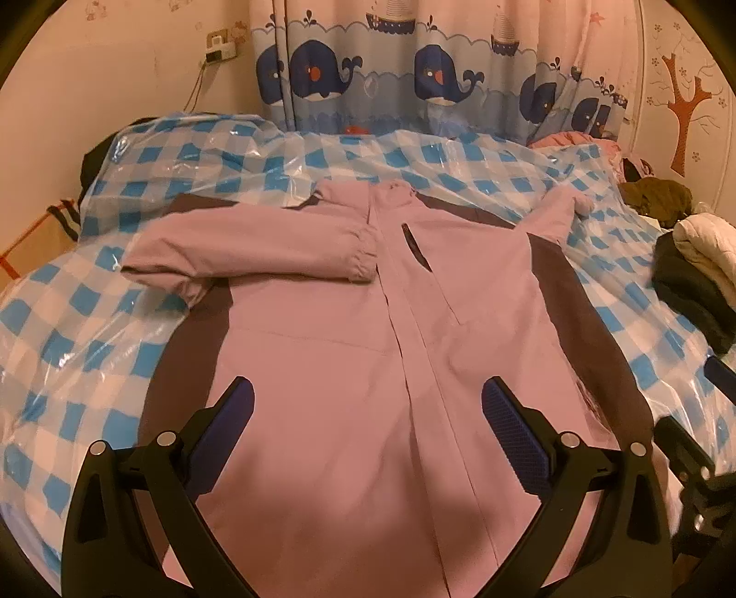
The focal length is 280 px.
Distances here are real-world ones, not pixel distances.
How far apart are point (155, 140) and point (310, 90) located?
0.534 meters

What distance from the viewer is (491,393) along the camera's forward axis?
0.100 meters

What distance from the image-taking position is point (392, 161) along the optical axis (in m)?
0.634

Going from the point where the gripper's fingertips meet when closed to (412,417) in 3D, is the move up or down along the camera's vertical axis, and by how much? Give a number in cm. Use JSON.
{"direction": "down", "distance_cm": 6.2}

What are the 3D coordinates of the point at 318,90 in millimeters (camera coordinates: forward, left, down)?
(756, 164, -698)

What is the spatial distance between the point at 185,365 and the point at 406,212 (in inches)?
16.38

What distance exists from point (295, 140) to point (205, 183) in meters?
0.256

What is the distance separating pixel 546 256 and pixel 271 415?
38.9cm

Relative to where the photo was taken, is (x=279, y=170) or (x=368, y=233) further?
(x=279, y=170)

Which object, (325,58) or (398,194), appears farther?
(325,58)

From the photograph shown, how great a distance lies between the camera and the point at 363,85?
2.409 ft

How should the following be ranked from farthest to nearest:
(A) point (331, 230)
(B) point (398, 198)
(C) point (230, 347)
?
1. (B) point (398, 198)
2. (A) point (331, 230)
3. (C) point (230, 347)

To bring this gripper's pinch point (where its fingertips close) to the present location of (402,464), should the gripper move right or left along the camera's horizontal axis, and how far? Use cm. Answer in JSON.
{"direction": "right", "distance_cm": 2.7}

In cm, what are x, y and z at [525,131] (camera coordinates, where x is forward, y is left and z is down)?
(80.7, -58.9, -62.6)

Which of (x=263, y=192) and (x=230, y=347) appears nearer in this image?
(x=230, y=347)

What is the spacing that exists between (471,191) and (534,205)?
6.83 inches

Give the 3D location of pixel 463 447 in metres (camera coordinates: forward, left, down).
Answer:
(0.192, -0.075, 0.115)

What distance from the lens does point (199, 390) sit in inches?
8.87

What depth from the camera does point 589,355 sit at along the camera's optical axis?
0.240 meters

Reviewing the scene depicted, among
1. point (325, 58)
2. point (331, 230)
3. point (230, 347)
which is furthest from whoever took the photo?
point (325, 58)

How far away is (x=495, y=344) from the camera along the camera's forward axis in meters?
0.248

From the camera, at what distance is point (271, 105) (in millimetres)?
716

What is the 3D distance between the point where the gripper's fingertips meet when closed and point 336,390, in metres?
0.119

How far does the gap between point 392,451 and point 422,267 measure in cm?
24.4

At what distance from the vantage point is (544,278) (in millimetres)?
320

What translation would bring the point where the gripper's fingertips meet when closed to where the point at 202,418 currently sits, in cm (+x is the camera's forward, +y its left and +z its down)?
(-5.5, 5.3, 0.4)

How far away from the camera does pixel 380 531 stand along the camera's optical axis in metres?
0.147
